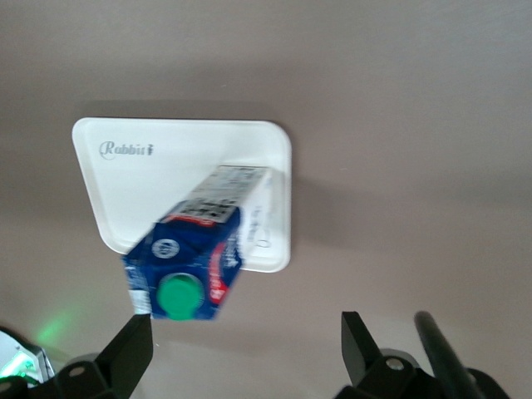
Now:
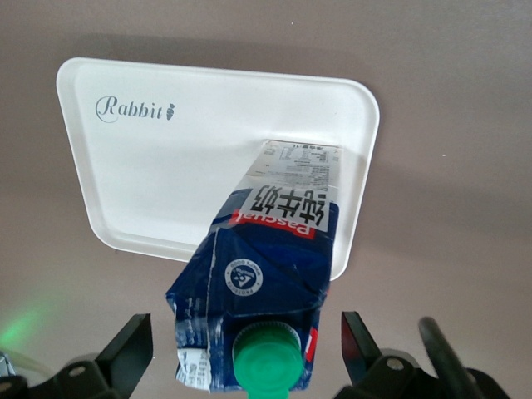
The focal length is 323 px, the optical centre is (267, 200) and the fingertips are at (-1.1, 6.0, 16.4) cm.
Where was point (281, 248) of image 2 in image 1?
[190, 232]
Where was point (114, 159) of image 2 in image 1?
[114, 185]
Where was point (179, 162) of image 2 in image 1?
[159, 185]
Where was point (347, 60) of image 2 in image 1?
[263, 107]
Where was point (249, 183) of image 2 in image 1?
[191, 196]
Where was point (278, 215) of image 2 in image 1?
[196, 214]
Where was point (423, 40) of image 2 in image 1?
[311, 90]
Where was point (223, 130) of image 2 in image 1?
[186, 161]
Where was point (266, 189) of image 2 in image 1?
[197, 200]
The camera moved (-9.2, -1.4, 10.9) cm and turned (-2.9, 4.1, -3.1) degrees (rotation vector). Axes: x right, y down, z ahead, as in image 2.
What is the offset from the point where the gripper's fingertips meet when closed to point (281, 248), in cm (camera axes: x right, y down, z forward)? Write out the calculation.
Match in image 1: (190, 232)
Lens distortion: small
Corrected for the turn = (190, 232) rotated by (2.9, -4.1, 3.1) degrees = (164, 211)
Disparity in x = 164 - 281 = -117 px
Pixels from centre = 164 - 267 = -103 px
Depth = (focal length * move right - pixels from centre * move ahead) / disparity = (323 * (-9.2) - (-103) * 10.9) / (-117) = (-2971.6 - (-1122.7)) / (-117) = -1848.9 / (-117) = 15.8 cm
Right of the camera = (x - centre x) * depth / focal length = (281 - 267) * 15.8 / 323 = 0.7 cm
Down from the camera = (y - centre y) * depth / focal length = (248 - 200) * 15.8 / 323 = 2.3 cm
Offset = (right, down, depth) - fingertips = (0.7, 2.3, 15.8) - (-1.1, 6.0, 16.4) = (1.8, -3.7, -0.6) cm
Would closing now pinch that exact spot? no
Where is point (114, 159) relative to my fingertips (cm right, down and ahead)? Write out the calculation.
Match in image 1: (114, 185)
Lens distortion: small
Corrected for the turn = (114, 185) rotated by (2.9, -4.1, 3.1) degrees = (85, 158)
Disparity in x = 85 - 114 = -29 px
Pixels from centre = 85 - 267 = -182 px
Depth = (focal length * move right - pixels from centre * move ahead) / disparity = (323 * (-9.2) - (-182) * 10.9) / (-29) = (-2971.6 - (-1983.8)) / (-29) = -987.8 / (-29) = 34.1 cm
Right of the camera ~ -16.4 cm
Down from the camera ~ -4.4 cm
Offset = (right, down, depth) - fingertips = (-16.4, -4.4, 34.1) - (-1.1, 6.0, 16.4) = (-15.3, -10.4, 17.7) cm
Would closing now pinch that exact spot? no
